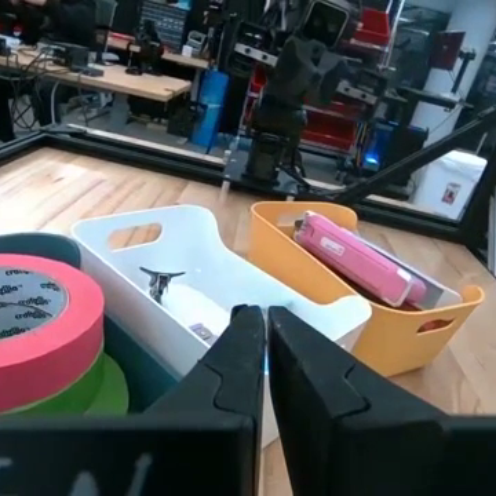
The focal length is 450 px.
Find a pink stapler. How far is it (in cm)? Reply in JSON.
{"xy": [328, 241], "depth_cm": 44.3}
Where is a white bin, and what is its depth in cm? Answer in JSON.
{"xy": [451, 174], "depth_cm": 342.9}
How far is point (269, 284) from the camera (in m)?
0.379
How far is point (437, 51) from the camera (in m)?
3.926
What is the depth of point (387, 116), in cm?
413.7
